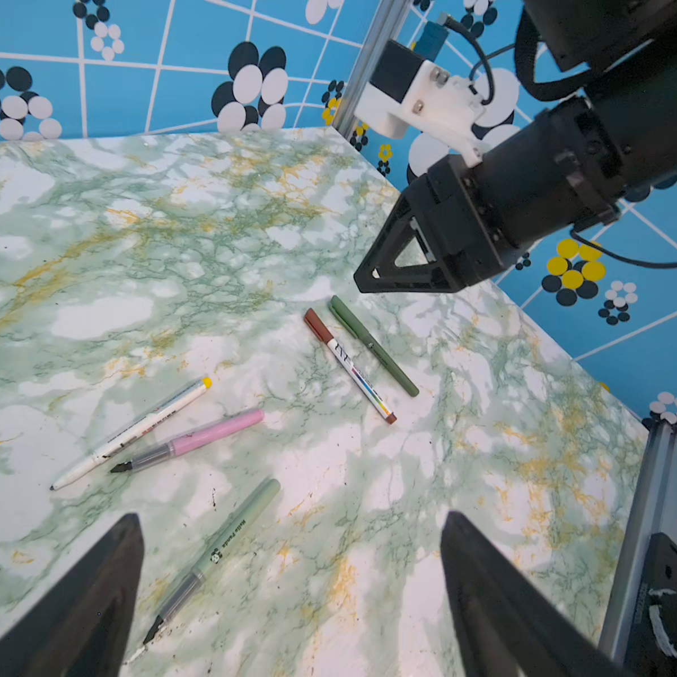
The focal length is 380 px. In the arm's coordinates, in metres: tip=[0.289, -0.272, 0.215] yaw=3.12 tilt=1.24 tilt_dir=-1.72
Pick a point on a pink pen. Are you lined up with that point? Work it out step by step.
Pink pen: at (223, 429)
Going straight down, the gripper lands at: (171, 628)
Gap right in the image ≈ 0.015 m
Gap up in the image ≈ 0.119 m
Image right, in the arm's axes = (cos(yaw), sin(yaw)) = (cos(3.12), sin(3.12)) = (-1.000, 0.022)
Image up, in the arm's axes = (-sin(yaw), cos(yaw)) = (-0.022, -1.000)
Move = gap right × image right + gap up × image up = 0.015 × (-1.000, 0.022) + 0.119 × (-0.022, -1.000) = (-0.018, -0.119) m
New position = tip + move = (0.289, -0.272) + (-0.018, -0.119) = (0.271, -0.391) m
Distance to move = √((-0.018)² + (-0.119)²) = 0.120 m
Lined up (within 0.02 m)? 0.120 ≥ 0.02, so no
